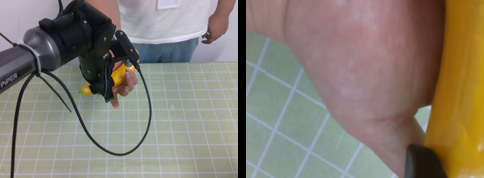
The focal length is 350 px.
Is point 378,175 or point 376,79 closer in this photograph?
point 376,79

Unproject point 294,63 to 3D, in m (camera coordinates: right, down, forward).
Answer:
(-0.065, -0.024, 0.319)

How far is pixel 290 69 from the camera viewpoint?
1.052 feet

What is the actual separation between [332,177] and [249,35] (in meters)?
0.157

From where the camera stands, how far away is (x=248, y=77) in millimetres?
333

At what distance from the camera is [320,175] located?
1.107 ft

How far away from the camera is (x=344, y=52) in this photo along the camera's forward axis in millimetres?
111

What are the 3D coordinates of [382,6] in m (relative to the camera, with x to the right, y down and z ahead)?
(0.005, -0.024, 0.104)

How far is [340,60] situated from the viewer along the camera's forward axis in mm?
112

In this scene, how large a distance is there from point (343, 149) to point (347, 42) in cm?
22.8

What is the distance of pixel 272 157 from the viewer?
1.136 ft

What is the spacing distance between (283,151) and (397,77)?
0.255 metres

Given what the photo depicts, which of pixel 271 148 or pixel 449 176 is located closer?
pixel 449 176

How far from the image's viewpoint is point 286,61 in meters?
0.320

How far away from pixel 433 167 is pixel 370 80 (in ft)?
0.113

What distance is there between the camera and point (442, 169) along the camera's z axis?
9.5 cm

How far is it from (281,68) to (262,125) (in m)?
0.064

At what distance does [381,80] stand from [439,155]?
1.15 inches

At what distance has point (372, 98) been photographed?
0.380 ft

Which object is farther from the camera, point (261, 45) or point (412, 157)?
point (261, 45)

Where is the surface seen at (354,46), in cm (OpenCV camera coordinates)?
(-0.3, -1.3, 10.9)
